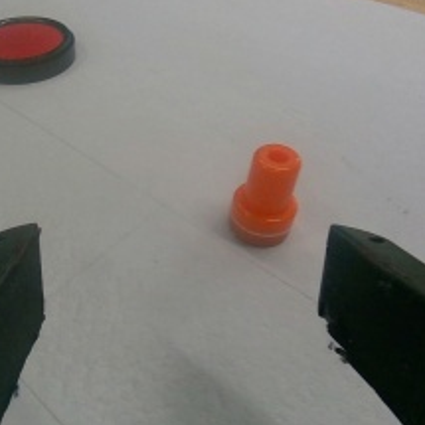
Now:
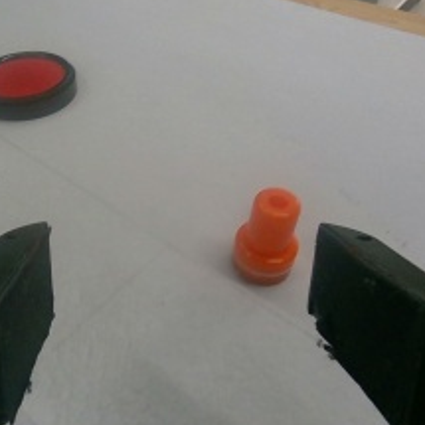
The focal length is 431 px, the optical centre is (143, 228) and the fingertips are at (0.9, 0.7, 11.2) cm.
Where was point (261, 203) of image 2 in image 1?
[260, 159]
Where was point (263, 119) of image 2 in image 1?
[265, 88]
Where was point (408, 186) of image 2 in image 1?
[411, 156]
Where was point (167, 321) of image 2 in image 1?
[159, 279]
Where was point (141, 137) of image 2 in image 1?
[140, 102]
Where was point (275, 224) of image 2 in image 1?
[275, 183]
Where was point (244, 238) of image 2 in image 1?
[241, 198]
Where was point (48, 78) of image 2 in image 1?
[46, 42]
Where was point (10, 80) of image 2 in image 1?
[7, 43]
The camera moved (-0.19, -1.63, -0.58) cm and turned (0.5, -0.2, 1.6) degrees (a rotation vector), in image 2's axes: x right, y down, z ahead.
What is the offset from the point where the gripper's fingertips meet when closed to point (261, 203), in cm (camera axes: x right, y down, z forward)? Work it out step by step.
Match in image 1: (260, 159)
Lens distortion: small
Without the rotation = (260, 159) rotated by (-0.5, 0.2, -1.6) degrees = (260, 160)
Shift in y = 160 − 203 = -43 px
Pixels from centre = 160 − 228 = -68 px
Depth = (focal length × move down − pixels from centre × move ahead) ÷ shift = (431 × (-1.63) − (-68) × (-0.58)) ÷ (-43) = (-702.53 − 39.44) ÷ (-43) = -741.97 ÷ (-43) = 17.3 cm
Right of the camera = (x − centre x) × depth ÷ focal length = (261 − 143) × 17.3 ÷ 431 = 4.7 cm
Down from the camera = (y − centre y) × depth ÷ focal length = (203 − 228) × 17.3 ÷ 431 = -1.0 cm
From the fingertips = (right, down, depth) − fingertips = (4.7, -1.0, 17.3) − (0.9, 0.7, 11.2) = (3.8, -1.7, 6.1) cm
Between the fingers? no
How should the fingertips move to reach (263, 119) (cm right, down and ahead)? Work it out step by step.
Match in image 1: (265, 88)
Lens distortion: small
Without the rotation = (265, 88) rotated by (-0.5, 0.2, -1.6) degrees = (262, 89)
Shift in y = 89 − 119 = -30 px
Pixels from centre = 89 − 228 = -139 px
Depth = (focal length × move down − pixels from centre × move ahead) ÷ shift = (431 × (-1.63) − (-139) × (-0.58)) ÷ (-30) = (-702.53 − 80.62) ÷ (-30) = -783.15 ÷ (-30) = 26.1 cm
Right of the camera = (x − centre x) × depth ÷ focal length = (263 − 143) × 26.1 ÷ 431 = 7.3 cm
Down from the camera = (y − centre y) × depth ÷ focal length = (119 − 228) × 26.1 ÷ 431 = -6.6 cm
From the fingertips = (right, down, depth) − fingertips = (7.3, -6.6, 26.1) − (0.9, 0.7, 11.2) = (6.4, -7.3, 14.9) cm
Between the fingers? no
